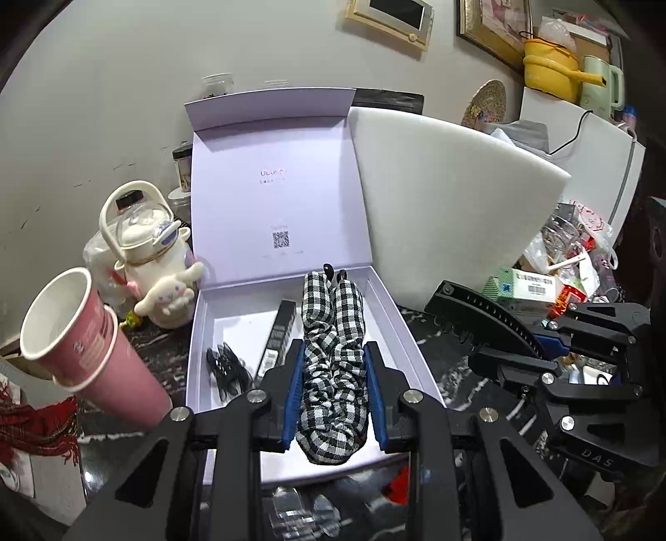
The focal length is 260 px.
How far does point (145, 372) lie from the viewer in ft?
0.592

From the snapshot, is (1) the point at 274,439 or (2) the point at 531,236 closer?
(1) the point at 274,439

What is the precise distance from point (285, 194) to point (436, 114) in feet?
1.863

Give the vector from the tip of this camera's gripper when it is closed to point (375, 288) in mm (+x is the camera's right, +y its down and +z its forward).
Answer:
(56, -26, 188)

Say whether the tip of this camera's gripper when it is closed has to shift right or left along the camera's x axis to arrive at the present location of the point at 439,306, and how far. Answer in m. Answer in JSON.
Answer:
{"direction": "right", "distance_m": 0.059}

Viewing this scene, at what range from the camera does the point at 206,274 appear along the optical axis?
0.930ft

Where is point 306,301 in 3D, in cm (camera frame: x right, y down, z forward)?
(-1.2, 1.0, 12.4)

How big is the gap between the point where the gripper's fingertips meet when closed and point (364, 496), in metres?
0.171

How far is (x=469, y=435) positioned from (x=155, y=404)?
0.259 m

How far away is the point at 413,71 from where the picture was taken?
0.453 m

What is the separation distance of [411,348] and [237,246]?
22.7 cm

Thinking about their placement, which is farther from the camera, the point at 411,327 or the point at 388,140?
the point at 411,327

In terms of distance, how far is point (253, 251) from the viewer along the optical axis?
0.295 metres

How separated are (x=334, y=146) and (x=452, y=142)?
165mm

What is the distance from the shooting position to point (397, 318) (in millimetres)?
269

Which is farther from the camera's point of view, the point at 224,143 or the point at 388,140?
the point at 224,143

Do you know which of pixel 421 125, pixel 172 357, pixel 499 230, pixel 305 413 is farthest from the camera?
pixel 172 357

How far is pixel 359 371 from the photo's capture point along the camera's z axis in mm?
104

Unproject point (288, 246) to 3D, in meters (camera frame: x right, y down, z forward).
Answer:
(-0.053, -0.042, 0.303)

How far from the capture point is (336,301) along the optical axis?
0.125 m

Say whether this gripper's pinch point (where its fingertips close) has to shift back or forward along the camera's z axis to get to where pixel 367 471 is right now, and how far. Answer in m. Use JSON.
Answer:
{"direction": "forward", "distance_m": 0.061}

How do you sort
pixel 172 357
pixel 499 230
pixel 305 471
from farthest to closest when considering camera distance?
pixel 172 357 → pixel 499 230 → pixel 305 471

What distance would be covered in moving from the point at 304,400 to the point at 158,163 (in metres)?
0.502

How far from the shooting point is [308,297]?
0.125 metres

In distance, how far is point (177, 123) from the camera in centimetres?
33.9

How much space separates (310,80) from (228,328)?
0.482 metres

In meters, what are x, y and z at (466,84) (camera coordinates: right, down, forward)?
(0.411, -0.601, 0.520)
